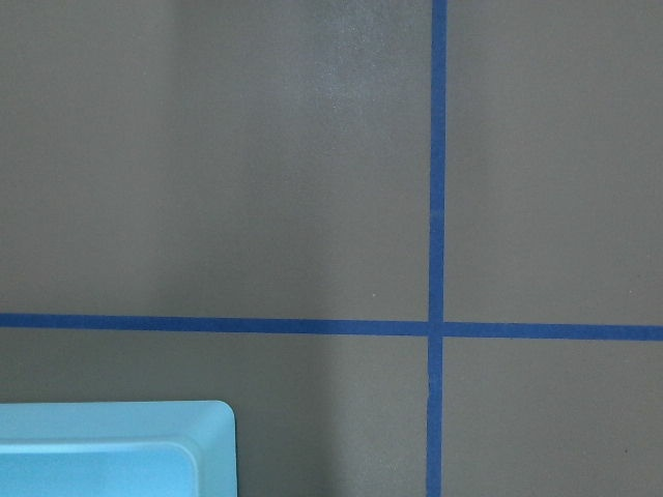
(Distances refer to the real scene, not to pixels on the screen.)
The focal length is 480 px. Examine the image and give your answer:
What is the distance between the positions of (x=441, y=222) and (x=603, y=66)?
0.497 ft

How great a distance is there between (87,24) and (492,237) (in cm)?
32.4

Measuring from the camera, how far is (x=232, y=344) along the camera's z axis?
0.33m

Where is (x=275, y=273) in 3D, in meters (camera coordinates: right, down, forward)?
(-0.039, 0.019, 0.332)

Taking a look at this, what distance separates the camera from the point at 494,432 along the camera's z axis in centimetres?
32.2

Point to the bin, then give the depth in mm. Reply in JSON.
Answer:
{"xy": [115, 448], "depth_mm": 229}

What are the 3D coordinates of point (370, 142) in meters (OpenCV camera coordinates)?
(0.027, -0.072, 0.330)

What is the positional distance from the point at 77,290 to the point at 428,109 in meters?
0.28

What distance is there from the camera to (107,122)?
0.34 m

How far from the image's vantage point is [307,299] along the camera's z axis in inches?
13.02

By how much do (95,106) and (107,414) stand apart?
211 millimetres

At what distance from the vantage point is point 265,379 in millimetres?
331

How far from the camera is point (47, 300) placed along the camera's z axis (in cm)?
34.0

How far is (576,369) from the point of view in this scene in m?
0.32

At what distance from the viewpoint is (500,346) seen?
1.060 feet
